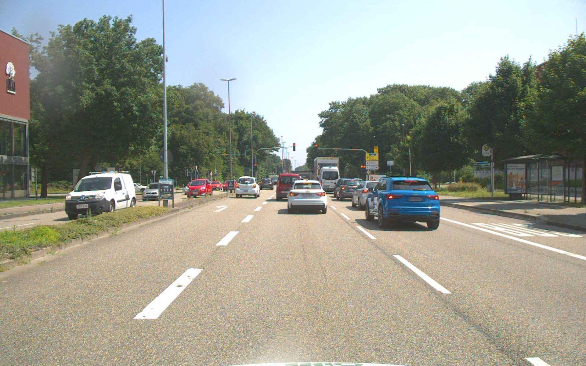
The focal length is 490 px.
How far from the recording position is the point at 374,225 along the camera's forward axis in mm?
16475

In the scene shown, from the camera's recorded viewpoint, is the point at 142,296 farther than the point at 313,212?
No

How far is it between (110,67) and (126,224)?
33735mm

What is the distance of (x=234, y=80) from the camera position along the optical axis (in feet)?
152

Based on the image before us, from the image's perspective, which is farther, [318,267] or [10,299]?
[318,267]

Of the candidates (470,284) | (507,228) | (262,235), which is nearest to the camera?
(470,284)

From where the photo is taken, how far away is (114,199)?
20666 millimetres

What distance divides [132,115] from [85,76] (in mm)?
4946

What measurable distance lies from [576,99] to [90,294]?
23.4 m

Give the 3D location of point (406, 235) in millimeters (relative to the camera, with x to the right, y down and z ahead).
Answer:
(3013, 1469, 13590)

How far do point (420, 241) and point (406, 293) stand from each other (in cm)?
583

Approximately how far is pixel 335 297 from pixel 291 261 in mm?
2845

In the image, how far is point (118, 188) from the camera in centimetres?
2127

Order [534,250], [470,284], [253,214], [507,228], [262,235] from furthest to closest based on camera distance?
1. [253,214]
2. [507,228]
3. [262,235]
4. [534,250]
5. [470,284]

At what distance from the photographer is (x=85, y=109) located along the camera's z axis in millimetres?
40817

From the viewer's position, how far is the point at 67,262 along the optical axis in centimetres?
891

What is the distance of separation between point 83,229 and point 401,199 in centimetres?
885

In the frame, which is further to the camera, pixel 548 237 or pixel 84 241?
pixel 548 237

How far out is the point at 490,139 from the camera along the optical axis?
105 feet

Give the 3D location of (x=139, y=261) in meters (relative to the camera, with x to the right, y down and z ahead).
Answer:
(-2.94, 1.44, 9.15)

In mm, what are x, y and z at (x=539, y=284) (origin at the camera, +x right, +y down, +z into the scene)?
(3630, 1490, 7389)

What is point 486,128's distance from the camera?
31625mm

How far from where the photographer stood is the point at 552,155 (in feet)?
89.6
